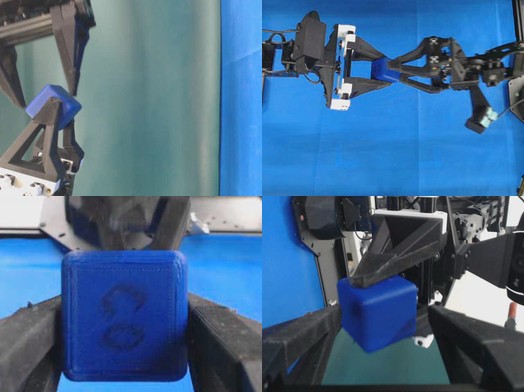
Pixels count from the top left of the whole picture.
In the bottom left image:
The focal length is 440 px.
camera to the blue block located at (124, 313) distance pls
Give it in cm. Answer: 14.3 cm.
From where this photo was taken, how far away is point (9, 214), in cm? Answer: 70.1 cm.
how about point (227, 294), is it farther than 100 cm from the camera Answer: No.
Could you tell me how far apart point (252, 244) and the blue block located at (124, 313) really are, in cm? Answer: 53.8 cm.
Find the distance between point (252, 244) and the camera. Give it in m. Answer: 0.644 m.
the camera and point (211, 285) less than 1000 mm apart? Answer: Yes.
